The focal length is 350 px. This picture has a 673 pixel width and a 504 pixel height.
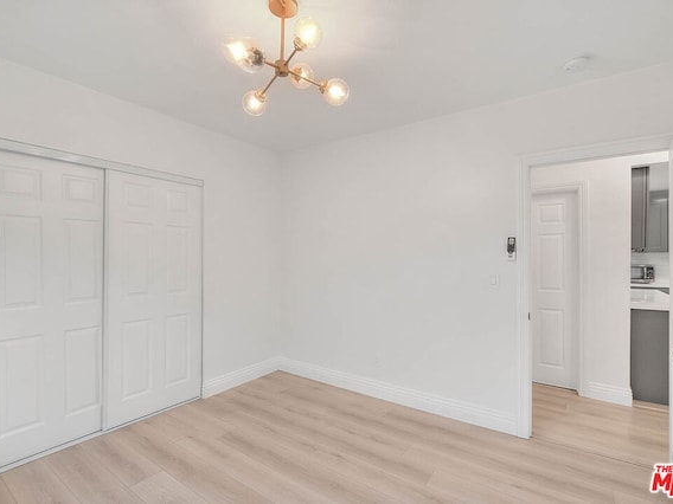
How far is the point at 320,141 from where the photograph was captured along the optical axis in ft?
12.6

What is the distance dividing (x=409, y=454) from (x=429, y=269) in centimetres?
152

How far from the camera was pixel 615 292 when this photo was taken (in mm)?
3400

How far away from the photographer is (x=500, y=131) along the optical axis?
287cm

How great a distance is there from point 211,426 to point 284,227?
230cm

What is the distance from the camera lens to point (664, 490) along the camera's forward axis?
2094 millimetres

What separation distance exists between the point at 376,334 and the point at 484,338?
103 centimetres

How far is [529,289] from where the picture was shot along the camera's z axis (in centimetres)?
278

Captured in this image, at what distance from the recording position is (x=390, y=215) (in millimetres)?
3446

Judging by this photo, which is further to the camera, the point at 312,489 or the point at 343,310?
the point at 343,310

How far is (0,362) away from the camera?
2.22 m

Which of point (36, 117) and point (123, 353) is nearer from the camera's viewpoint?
point (36, 117)

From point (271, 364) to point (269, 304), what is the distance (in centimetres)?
73

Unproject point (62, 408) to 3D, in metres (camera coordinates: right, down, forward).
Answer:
(-2.01, 1.15, 2.50)

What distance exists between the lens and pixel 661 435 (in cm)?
277

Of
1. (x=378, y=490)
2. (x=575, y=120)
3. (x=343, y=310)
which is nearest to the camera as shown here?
(x=378, y=490)

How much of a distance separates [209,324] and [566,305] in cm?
376

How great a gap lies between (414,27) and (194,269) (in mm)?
2696

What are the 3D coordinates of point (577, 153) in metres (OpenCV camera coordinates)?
(1.75, -0.72, 2.57)

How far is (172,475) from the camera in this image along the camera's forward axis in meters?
2.21

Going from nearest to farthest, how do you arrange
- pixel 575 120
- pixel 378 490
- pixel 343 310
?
pixel 378 490 < pixel 575 120 < pixel 343 310

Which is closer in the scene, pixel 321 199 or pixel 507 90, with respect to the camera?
pixel 507 90

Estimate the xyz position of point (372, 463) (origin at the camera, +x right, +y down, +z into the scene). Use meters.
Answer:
(0.24, 1.45, 2.39)
